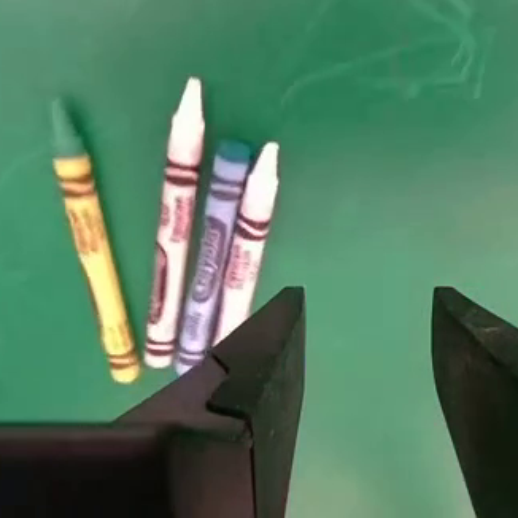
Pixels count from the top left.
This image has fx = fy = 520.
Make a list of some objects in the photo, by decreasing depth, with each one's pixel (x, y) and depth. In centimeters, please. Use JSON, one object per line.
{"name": "white crayon", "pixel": [261, 191], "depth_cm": 13.5}
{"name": "purple crayon", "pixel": [231, 164], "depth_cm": 13.4}
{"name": "yellow crayon", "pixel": [72, 161], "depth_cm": 13.4}
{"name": "white crayon", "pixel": [181, 173], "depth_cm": 13.3}

